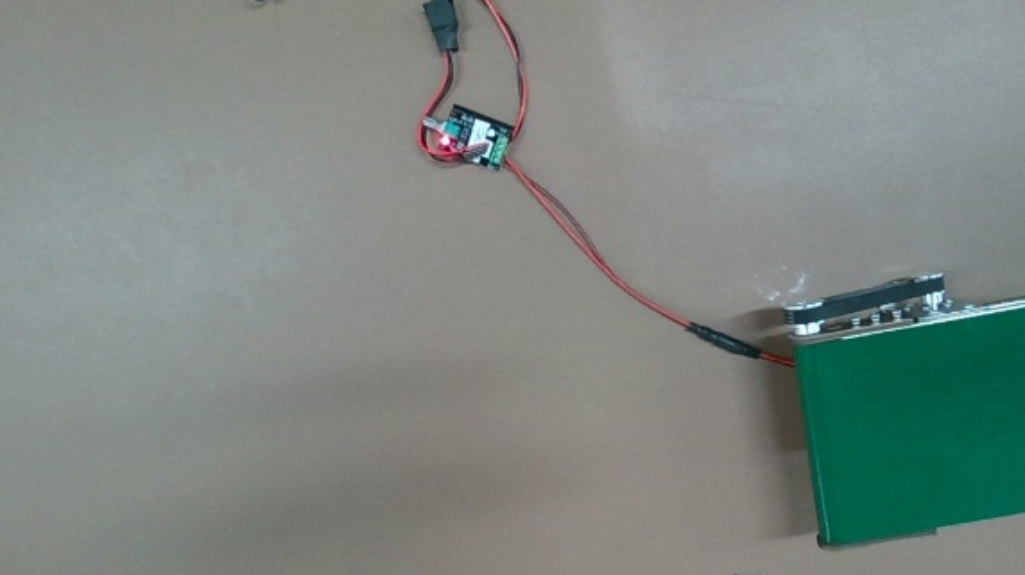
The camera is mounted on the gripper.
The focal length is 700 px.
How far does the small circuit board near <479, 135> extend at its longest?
~5.1 centimeters
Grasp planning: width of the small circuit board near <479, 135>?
~3.4 centimeters
